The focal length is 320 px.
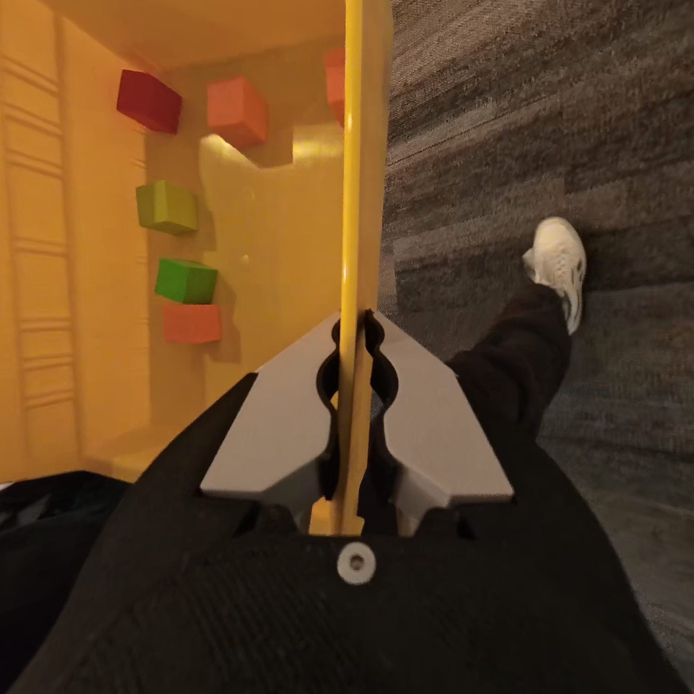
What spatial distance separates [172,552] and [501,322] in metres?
0.700

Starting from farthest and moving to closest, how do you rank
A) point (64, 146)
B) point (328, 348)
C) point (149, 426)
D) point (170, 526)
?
point (149, 426)
point (64, 146)
point (328, 348)
point (170, 526)

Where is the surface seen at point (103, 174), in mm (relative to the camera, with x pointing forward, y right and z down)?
(220, -163, -116)

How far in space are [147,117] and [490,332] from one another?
60.1 centimetres

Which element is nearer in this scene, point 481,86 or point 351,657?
point 351,657

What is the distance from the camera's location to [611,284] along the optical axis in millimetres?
747

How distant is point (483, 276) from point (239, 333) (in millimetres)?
875

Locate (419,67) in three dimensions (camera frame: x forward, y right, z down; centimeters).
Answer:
(99.5, 23.2, -89.0)

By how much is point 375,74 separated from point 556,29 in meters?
1.060

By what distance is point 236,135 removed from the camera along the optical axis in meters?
0.205

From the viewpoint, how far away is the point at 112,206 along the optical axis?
22.6cm

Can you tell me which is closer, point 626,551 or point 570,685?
point 570,685

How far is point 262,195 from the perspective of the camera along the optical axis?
0.220m

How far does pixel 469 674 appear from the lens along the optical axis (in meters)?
0.040

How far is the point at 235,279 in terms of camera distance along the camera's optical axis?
0.235 metres

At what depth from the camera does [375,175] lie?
0.141 m

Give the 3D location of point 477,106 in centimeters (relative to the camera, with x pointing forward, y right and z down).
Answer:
(89.7, 37.9, -69.4)

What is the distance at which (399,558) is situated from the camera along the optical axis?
5.1 centimetres

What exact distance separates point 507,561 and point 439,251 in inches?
41.72

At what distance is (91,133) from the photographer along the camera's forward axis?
0.212 metres

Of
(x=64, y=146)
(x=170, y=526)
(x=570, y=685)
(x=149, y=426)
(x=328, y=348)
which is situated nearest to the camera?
(x=570, y=685)

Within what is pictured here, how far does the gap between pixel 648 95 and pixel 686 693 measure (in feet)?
3.508

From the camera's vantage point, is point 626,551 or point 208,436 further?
point 626,551
